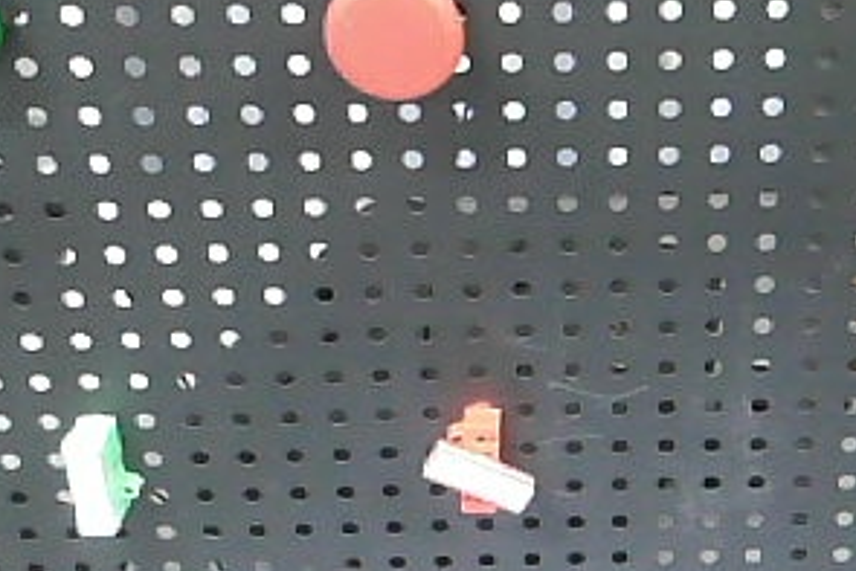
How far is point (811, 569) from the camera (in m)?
0.514
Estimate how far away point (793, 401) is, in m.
0.482
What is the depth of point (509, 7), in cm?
41.9
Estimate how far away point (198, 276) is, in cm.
45.4
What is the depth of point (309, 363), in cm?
46.9
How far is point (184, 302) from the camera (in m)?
0.457
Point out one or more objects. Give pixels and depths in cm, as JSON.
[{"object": "black perforated pegboard panel", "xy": [343, 169], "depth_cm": 43.9}]
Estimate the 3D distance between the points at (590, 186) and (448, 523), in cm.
13.8
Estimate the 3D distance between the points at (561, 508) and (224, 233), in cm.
15.1
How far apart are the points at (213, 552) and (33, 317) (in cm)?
10.5
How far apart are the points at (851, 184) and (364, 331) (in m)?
0.164
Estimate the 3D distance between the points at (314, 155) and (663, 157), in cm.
10.7
